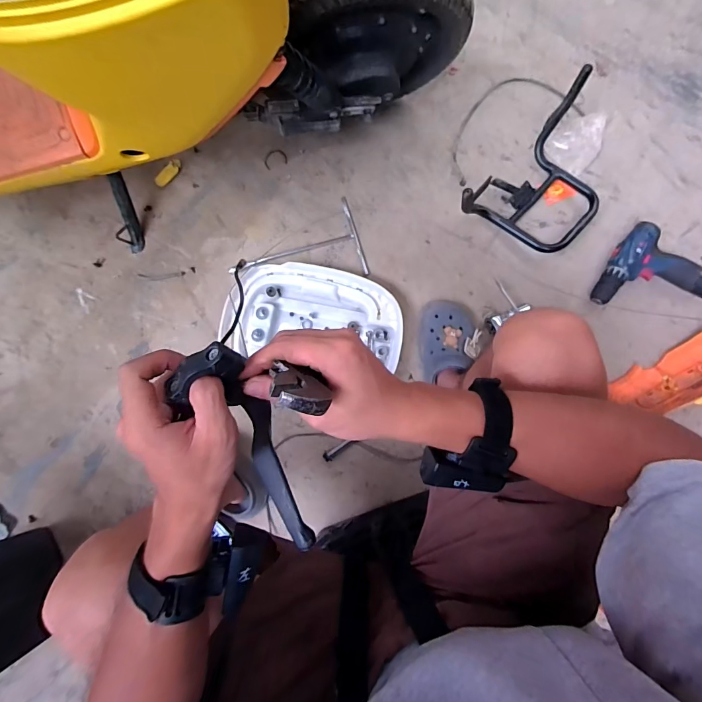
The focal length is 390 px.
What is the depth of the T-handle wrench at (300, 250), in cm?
82.7
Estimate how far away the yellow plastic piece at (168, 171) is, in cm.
88.1
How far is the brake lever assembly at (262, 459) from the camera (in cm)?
28.8
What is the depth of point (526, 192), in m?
0.707
